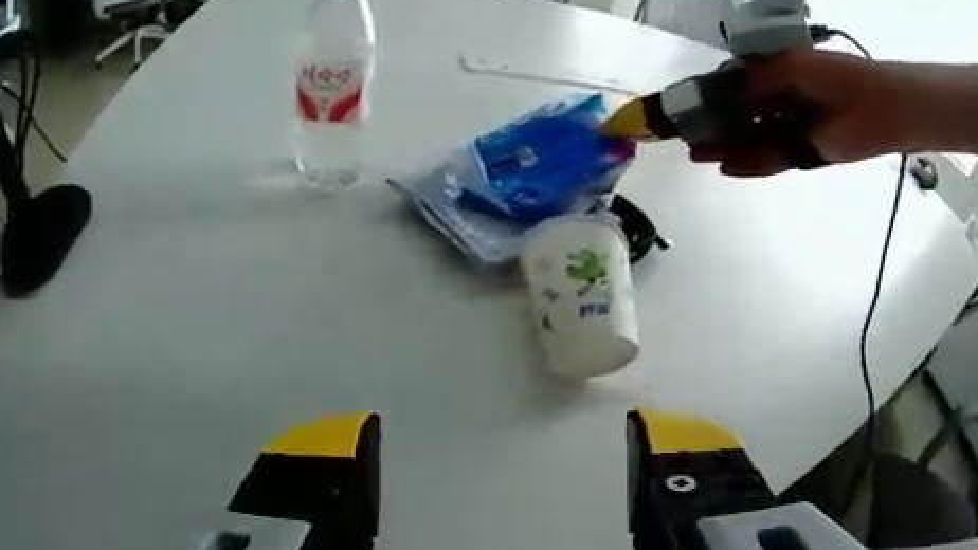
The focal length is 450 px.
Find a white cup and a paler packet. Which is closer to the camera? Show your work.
White cup: at (581, 292), depth ≈ 23.3 cm
Paler packet: at (443, 202), depth ≈ 30.9 cm
Comparison: 23.3 < 30.9
Closer: white cup
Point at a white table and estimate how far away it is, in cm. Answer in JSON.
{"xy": [238, 331], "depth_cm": 21.3}
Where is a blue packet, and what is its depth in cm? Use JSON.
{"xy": [534, 161], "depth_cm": 34.5}
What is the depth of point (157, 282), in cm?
21.5
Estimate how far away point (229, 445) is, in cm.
16.4
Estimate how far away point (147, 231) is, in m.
0.238
